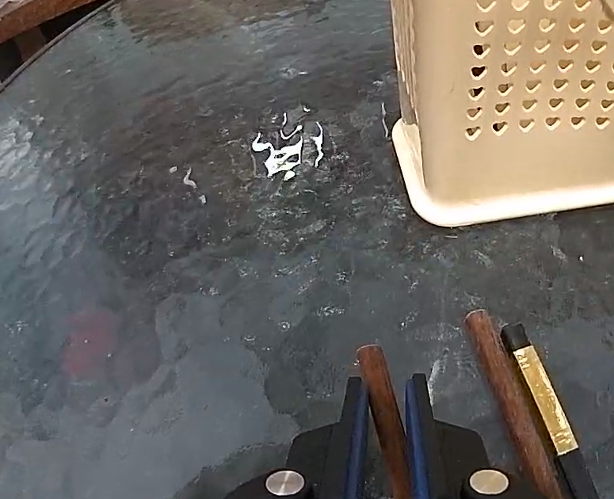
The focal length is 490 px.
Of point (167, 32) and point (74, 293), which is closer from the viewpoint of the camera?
point (74, 293)

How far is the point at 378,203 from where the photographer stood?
17.7 cm

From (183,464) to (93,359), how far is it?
5.3 centimetres

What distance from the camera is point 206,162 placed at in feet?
0.69

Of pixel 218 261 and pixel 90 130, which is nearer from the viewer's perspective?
pixel 218 261

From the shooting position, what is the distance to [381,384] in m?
0.13

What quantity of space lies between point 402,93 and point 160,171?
112mm

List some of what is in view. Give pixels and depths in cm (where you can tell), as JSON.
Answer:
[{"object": "brown wooden chopstick", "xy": [379, 374], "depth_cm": 13.3}, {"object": "gold band", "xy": [544, 405]}]

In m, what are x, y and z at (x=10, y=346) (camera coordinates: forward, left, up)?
(0.167, 0.121, -0.037)

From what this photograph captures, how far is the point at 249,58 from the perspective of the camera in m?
0.27

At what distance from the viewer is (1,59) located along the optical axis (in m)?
0.62

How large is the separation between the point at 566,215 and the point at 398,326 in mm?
77

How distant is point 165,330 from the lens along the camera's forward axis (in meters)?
0.16

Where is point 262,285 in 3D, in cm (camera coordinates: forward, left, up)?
(16.3, 1.5, -1.2)

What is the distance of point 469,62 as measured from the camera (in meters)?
0.11

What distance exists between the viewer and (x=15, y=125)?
28.2cm

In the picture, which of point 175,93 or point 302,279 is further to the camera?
point 175,93

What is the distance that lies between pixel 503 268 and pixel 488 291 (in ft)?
0.04
